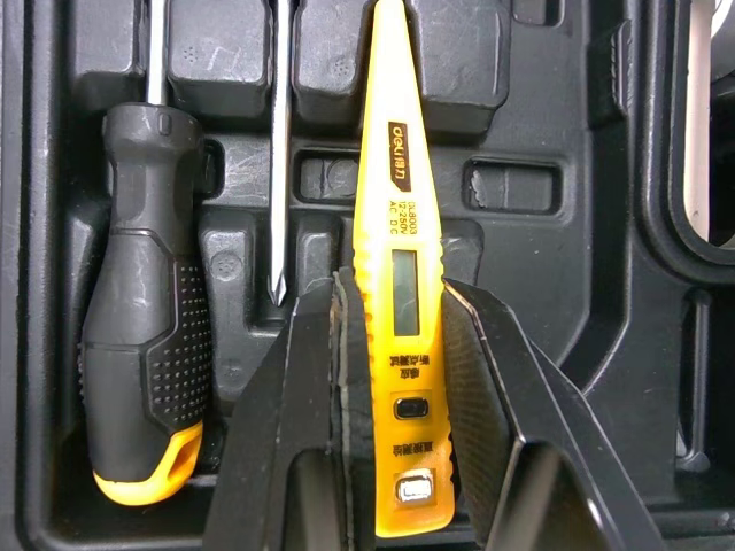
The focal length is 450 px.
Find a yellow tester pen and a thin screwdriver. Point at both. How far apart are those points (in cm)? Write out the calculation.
Yellow tester pen: pixel (396, 195), depth ~ 9.4 cm
Thin screwdriver: pixel (279, 149), depth ~ 10.7 cm
Gap across the image ~ 3.0 cm
Depth gap = 10.7 - 9.4 = 1.3 cm
Total distance = sqrt(gap across the image**2 + depth gap**2) = sqrt(3.0**2 + 1.3**2) = 3.3 cm
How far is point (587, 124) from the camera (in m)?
0.12
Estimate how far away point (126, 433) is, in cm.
9.9
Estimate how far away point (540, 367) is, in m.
0.07
